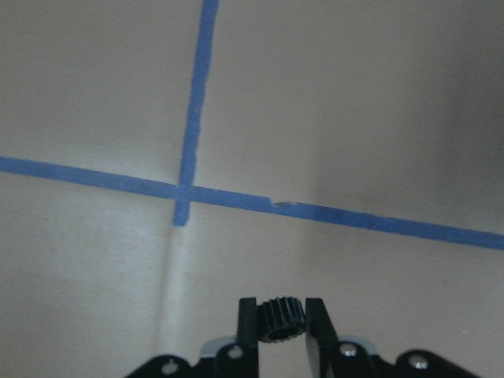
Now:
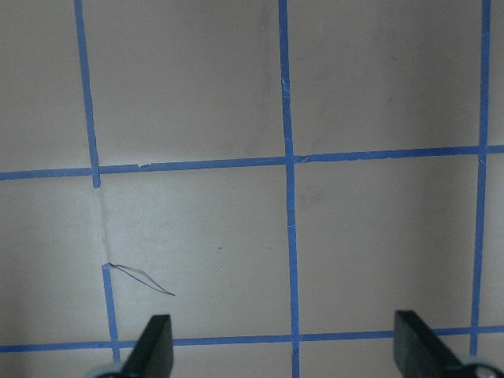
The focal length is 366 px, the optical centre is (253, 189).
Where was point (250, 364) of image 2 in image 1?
out of view
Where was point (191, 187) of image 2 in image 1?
[362, 265]
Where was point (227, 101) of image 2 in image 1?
[478, 115]
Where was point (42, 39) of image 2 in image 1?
out of view
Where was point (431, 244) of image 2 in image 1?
out of view
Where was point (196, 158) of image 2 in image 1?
[387, 211]
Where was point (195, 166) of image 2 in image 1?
[381, 226]
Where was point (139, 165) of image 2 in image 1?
[272, 201]
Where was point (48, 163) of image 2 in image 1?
[93, 157]
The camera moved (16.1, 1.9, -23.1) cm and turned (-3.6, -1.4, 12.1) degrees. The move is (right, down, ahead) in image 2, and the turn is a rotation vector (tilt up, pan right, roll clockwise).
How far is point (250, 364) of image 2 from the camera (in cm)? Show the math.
In image 1: out of view, so can't triangulate
Depth by eye ≈ 50.2 cm
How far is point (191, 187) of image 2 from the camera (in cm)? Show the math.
In image 1: (362, 265)
Lens distortion: small
Corrected for the turn = (362, 265) rotated by (3.6, 1.4, -12.1) degrees = (382, 217)
Parallax in x = 382 − 191 = 191 px
Pixels from centre = 382 − 253 = 129 px
Depth = (focal length × move right − pixels from centre × move ahead) / parallax = (366 × 16.1 − 129 × (-23.1)) / 191 = (5892.6 − (-2979.9)) / 191 = 8872.5 / 191 = 46.5 cm
